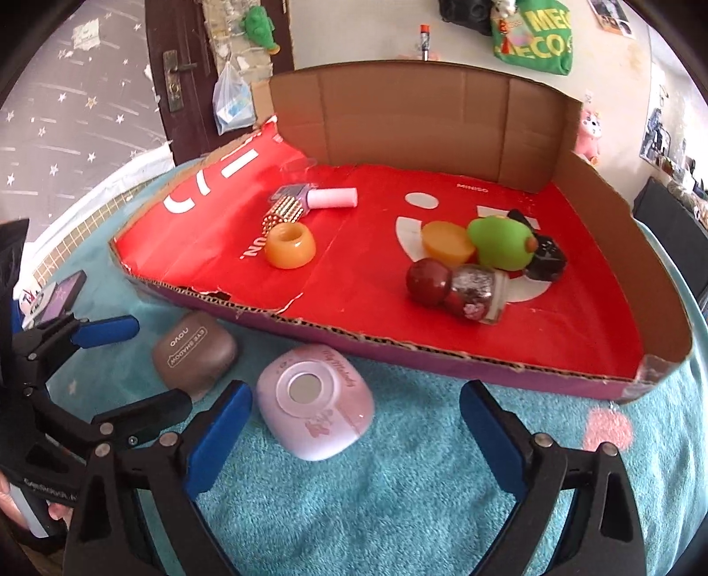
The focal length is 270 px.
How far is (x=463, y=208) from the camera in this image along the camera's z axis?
23.2 centimetres

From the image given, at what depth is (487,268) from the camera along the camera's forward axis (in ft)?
0.449

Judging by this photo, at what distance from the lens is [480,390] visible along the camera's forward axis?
95mm

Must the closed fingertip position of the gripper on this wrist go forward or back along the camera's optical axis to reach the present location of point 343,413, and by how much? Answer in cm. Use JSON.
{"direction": "back", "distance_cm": 3.0}

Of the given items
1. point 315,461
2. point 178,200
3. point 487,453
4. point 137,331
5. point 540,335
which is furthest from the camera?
point 178,200

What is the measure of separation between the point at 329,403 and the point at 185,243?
186 mm

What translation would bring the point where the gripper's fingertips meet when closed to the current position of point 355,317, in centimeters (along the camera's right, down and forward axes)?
(0.0, -3.1, 2.2)

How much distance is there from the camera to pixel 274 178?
0.883 feet

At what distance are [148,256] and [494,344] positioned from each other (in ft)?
0.833

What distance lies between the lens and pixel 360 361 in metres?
0.137

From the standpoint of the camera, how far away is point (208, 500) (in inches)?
3.51

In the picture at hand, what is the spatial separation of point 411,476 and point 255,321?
10.1cm

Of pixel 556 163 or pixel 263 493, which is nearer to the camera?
pixel 263 493

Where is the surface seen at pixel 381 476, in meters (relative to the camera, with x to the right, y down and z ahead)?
(0.011, 0.072, 0.099)

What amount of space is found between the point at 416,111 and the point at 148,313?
0.325 meters

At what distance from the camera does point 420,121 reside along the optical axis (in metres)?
0.243

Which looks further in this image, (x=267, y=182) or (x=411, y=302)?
(x=267, y=182)

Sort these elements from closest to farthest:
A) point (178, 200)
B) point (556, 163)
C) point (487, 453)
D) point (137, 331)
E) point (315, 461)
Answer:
1. point (487, 453)
2. point (315, 461)
3. point (137, 331)
4. point (178, 200)
5. point (556, 163)

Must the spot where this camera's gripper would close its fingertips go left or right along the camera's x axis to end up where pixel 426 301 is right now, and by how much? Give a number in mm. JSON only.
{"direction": "right", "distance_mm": 39}

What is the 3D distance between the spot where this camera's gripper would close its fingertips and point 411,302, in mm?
57

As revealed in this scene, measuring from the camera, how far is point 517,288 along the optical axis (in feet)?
0.524

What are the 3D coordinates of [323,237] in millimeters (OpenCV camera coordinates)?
(-24, -54, 202)

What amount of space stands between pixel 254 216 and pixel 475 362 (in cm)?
22.7

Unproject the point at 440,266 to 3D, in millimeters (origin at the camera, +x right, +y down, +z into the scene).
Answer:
(47, -23, 142)

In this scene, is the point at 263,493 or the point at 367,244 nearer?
the point at 263,493

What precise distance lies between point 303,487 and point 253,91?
0.369m

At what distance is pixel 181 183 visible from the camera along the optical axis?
189mm
